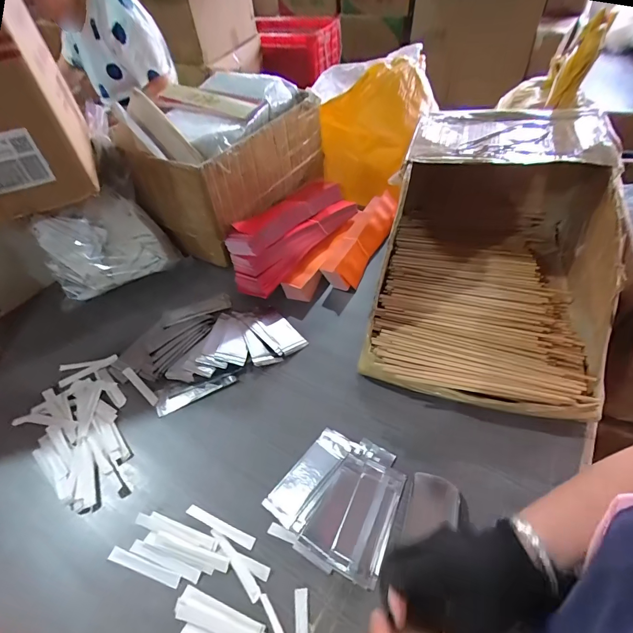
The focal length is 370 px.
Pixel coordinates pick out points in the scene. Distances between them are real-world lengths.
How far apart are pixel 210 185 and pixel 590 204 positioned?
667 mm

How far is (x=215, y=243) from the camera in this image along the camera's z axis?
71.7 centimetres

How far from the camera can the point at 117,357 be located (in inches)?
23.96

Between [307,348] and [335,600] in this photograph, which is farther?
[307,348]

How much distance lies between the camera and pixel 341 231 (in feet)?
2.42

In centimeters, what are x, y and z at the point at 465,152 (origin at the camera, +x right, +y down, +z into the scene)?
(22.4, -24.6, 55.2)

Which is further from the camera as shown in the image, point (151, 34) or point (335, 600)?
point (151, 34)

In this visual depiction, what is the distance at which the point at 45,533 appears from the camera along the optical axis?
445mm

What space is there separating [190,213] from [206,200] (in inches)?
2.27

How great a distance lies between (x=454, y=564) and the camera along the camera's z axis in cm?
31.0

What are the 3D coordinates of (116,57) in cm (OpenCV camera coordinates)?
(-61.9, -80.1, 113.6)

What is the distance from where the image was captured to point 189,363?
0.56 meters

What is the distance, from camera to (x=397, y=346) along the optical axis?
52.2 cm

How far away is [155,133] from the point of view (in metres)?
0.69

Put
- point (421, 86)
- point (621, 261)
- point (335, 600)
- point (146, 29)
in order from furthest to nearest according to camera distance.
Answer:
point (146, 29)
point (421, 86)
point (621, 261)
point (335, 600)

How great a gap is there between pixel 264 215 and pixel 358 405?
44.5 cm

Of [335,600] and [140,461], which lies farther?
[140,461]

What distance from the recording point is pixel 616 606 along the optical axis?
21.6cm

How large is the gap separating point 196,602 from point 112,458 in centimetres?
21.6

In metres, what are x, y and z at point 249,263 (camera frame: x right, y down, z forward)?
(-0.123, -0.097, 0.673)

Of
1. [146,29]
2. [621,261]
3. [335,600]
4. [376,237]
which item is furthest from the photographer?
[146,29]

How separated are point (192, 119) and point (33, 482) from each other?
0.69 meters

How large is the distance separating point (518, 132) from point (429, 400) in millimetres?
452
